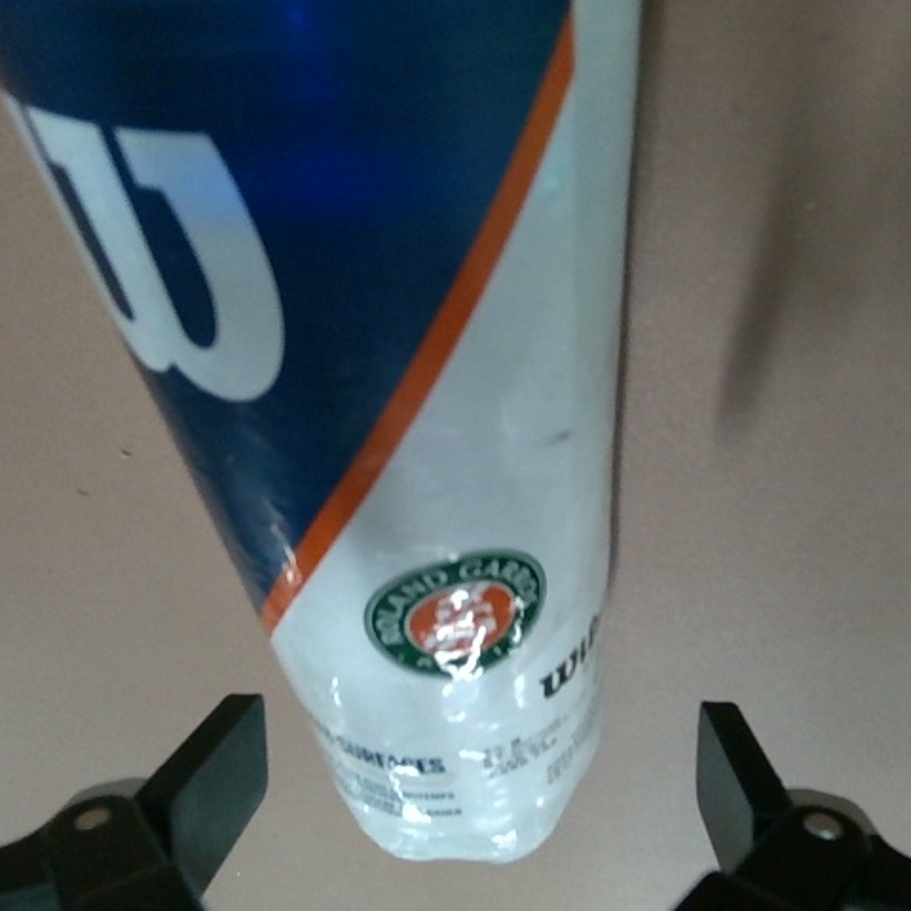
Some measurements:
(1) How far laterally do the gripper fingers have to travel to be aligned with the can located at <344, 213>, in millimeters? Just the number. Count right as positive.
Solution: -6
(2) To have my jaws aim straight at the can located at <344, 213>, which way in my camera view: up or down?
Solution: up
